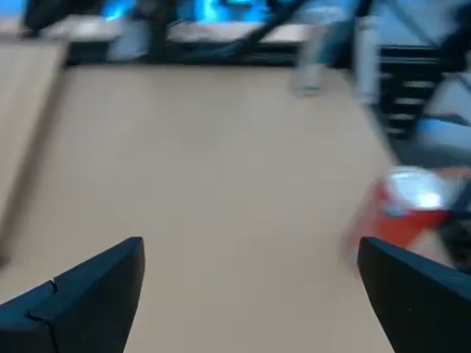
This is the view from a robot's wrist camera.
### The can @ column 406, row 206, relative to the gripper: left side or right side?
Right.

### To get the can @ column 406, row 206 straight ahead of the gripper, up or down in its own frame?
Down.

